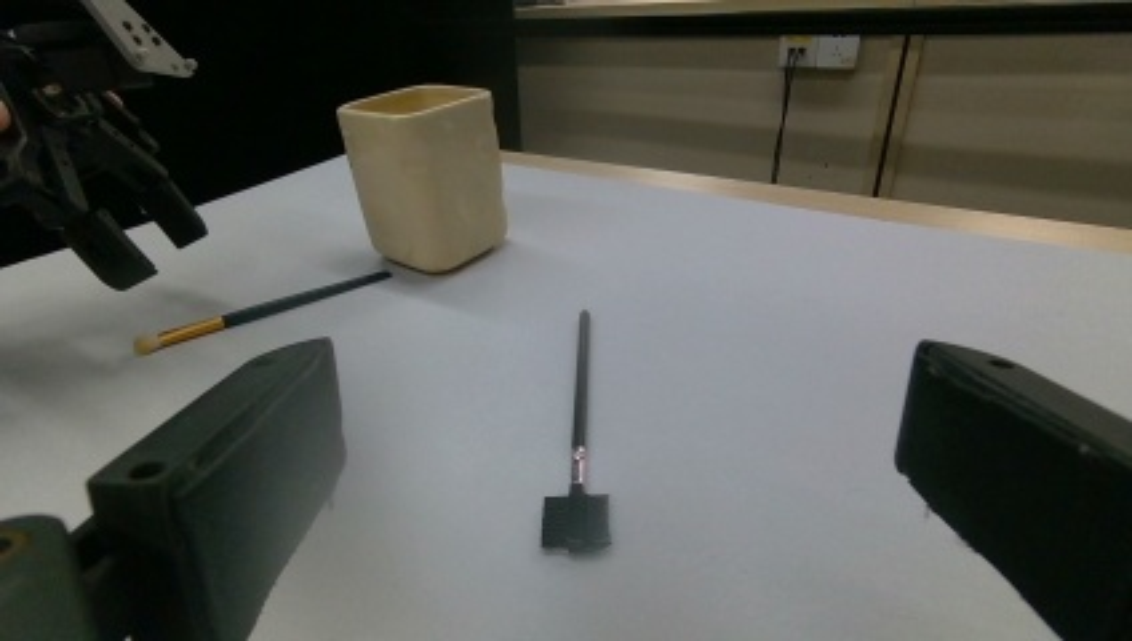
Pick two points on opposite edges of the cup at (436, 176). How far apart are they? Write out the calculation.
True size ≈ 10.0 cm
Edge pixels: (359, 196), (501, 160)
Apparent size = √((501 - 359)² + (196 - 160)²) = 146 px
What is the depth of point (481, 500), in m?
0.231
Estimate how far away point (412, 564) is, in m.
0.208
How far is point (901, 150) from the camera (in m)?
1.329
